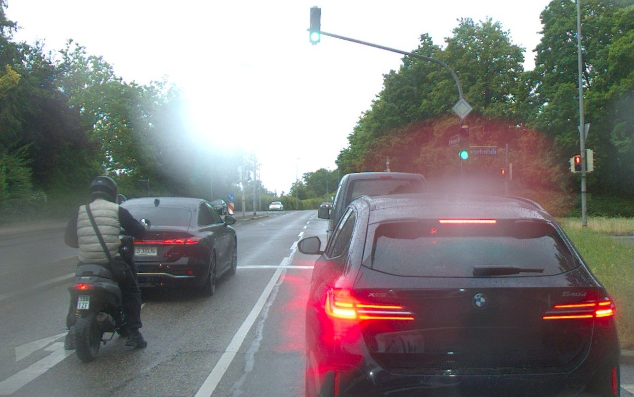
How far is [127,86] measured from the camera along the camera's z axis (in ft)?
240

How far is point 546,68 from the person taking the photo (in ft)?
170

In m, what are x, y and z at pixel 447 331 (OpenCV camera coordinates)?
(0.69, 0.67, 4.09)

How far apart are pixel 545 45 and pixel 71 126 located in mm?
29744

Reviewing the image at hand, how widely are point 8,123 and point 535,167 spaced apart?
3052 cm

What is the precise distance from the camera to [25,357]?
25.1 feet

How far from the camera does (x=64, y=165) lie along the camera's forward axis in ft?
144

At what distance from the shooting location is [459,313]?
4161 millimetres

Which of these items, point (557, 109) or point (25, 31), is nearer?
point (25, 31)

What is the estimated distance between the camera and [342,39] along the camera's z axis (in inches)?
773

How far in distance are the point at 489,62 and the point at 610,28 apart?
1301 centimetres

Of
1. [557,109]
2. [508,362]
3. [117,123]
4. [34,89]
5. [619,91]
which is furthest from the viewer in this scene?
[117,123]

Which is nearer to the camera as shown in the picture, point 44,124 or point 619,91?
point 44,124

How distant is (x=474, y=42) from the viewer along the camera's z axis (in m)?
60.4

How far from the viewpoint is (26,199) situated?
122 feet

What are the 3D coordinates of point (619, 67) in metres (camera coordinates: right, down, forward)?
(17.59, -7.25, 44.47)

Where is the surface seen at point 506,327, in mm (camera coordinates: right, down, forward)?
(1001, 650, 4080)

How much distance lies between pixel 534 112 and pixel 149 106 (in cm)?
3728

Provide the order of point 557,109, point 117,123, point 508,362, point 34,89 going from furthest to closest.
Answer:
1. point 117,123
2. point 557,109
3. point 34,89
4. point 508,362

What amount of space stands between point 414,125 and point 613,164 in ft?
64.6

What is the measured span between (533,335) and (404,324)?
0.69 meters

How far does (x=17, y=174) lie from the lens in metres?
36.7

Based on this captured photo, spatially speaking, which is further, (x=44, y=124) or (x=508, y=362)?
(x=44, y=124)
